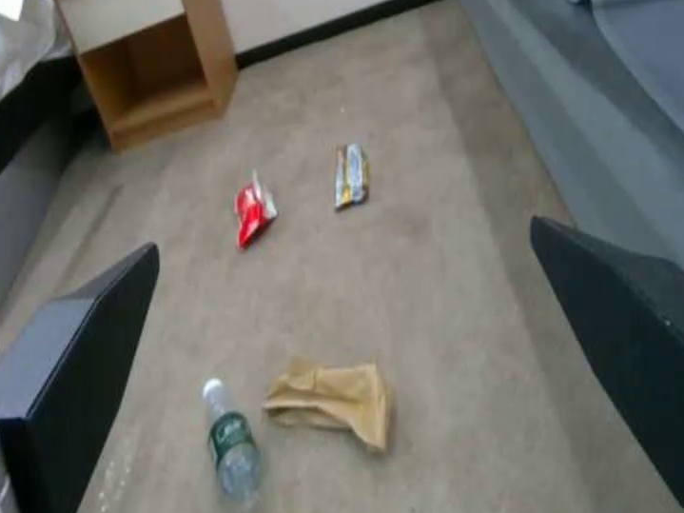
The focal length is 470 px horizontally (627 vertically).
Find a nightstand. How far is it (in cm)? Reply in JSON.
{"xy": [143, 13], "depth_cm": 140.4}
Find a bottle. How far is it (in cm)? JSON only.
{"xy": [238, 461], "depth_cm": 58.3}
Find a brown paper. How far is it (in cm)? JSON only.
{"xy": [314, 394], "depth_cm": 63.4}
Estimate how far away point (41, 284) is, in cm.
115.8
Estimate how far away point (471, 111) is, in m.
1.093
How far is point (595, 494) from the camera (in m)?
0.496
